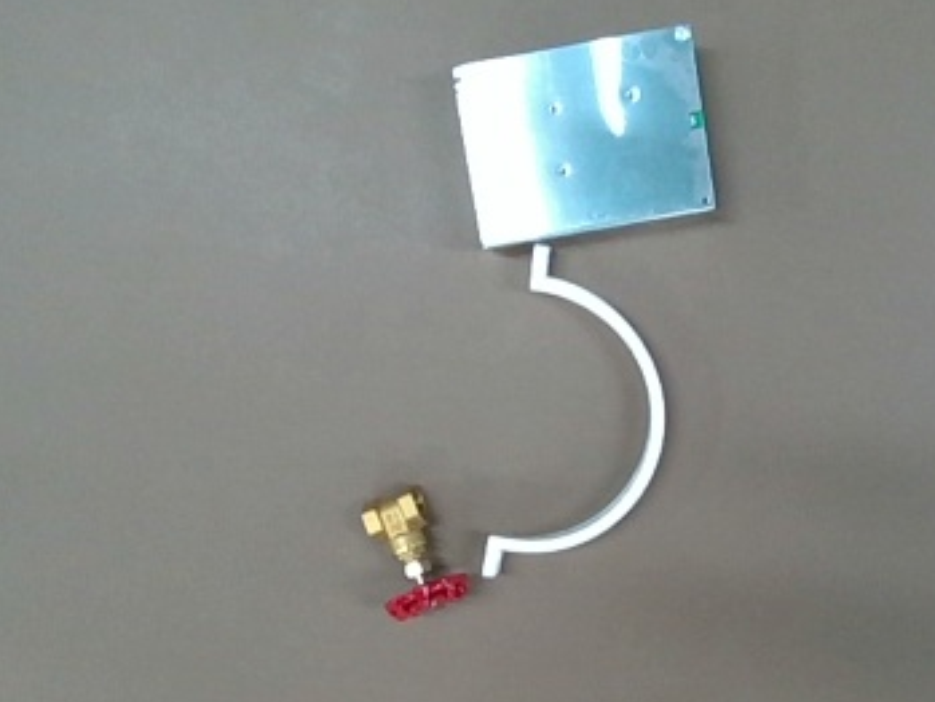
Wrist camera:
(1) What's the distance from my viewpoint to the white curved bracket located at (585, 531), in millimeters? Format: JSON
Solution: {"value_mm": 622}
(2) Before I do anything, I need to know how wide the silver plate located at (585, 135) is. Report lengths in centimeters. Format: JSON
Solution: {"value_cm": 13.0}
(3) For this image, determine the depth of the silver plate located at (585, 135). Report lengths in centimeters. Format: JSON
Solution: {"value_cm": 56.3}
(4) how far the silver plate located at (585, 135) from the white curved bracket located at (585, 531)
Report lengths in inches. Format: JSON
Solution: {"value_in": 8.9}
